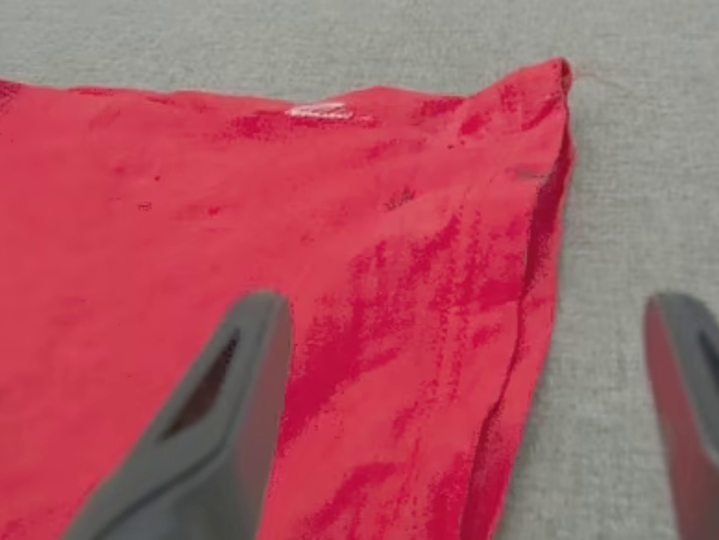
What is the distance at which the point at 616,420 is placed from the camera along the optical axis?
19.1cm

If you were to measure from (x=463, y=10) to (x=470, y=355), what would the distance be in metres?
0.182

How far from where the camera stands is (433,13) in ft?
1.128

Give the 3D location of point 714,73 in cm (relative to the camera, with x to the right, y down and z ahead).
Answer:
(11.7, -6.5, 28.8)

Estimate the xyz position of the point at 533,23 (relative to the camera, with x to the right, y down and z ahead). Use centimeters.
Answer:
(6.4, -9.1, 32.8)

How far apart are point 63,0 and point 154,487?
34.9 cm

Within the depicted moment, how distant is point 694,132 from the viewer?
263mm

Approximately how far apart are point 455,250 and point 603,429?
57mm

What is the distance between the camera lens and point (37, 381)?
0.718ft

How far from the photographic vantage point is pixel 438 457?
184 mm

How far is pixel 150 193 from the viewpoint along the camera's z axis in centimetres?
26.9

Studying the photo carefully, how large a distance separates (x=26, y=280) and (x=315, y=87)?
0.367 ft

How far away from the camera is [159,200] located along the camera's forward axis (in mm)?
266

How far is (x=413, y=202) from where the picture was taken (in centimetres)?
23.8

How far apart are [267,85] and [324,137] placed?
0.142 ft

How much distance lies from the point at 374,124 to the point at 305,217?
0.151ft

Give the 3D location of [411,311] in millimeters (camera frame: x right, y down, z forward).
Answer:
(12, 10, 212)

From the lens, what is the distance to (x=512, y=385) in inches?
7.81
